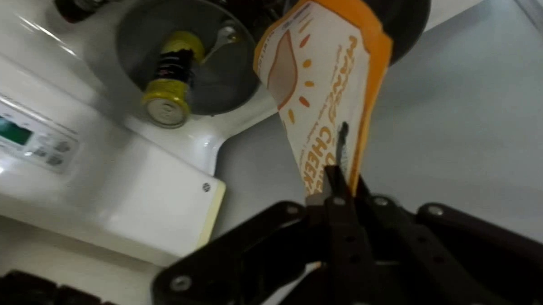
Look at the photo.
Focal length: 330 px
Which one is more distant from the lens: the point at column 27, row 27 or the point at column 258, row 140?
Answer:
point at column 258, row 140
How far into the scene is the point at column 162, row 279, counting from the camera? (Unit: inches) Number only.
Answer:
3.4
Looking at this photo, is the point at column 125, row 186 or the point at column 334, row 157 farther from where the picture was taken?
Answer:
point at column 125, row 186
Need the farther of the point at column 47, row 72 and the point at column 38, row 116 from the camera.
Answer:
point at column 47, row 72
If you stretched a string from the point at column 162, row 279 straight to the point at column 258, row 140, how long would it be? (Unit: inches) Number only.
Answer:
22.7
